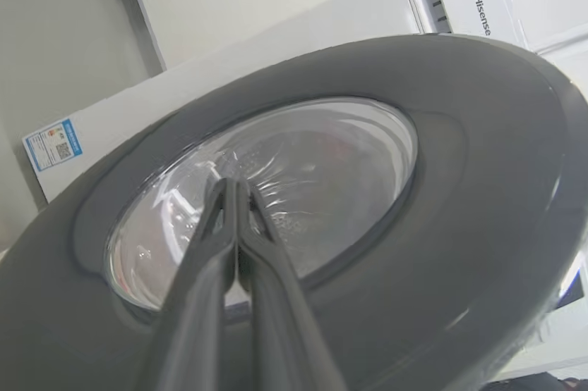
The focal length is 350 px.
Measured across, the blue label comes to 6.5 cm.
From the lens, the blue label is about 57.8 cm away.
